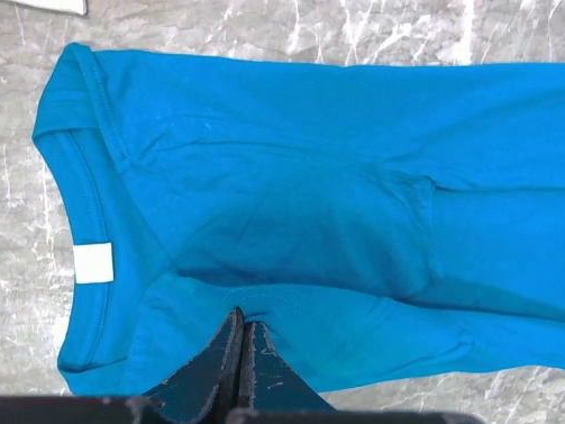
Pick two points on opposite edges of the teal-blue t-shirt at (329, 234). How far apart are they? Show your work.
Physical size ≈ 22.5 cm
Endpoints: (329, 66), (329, 389)
Size in the image = 389 - 66 = 323 px
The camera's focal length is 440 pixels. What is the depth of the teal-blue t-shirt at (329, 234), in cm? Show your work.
Distance from the camera = focal length * physical size / size in the image = 440 * 22.5 / 323 = 30.7 cm
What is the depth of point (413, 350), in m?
0.319
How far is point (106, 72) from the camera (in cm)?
26.9
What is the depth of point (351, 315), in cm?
30.3
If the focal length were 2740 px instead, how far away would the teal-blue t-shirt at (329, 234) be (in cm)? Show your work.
Distance from the camera = focal length * physical size / size in the image = 2740 * 22.5 / 323 = 190.9 cm
